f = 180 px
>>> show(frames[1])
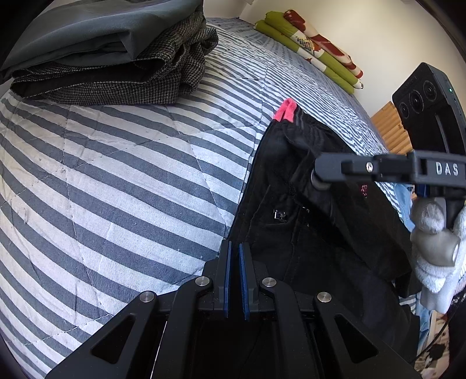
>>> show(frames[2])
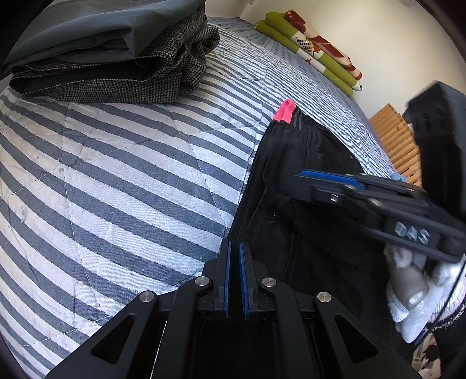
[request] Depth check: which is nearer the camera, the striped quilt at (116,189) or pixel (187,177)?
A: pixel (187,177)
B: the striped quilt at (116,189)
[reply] B
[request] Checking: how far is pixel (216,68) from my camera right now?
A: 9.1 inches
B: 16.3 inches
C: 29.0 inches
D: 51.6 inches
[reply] A
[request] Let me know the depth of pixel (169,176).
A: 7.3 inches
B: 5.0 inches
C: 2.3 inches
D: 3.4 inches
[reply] B
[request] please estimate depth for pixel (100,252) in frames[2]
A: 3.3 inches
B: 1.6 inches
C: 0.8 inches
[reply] A
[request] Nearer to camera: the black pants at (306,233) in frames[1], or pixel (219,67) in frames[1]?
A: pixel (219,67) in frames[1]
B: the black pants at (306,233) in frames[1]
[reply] B
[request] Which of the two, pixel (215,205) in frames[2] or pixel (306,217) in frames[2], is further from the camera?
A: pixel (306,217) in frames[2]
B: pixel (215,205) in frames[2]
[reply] A
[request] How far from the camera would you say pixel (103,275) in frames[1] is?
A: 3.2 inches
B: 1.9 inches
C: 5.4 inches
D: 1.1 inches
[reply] A
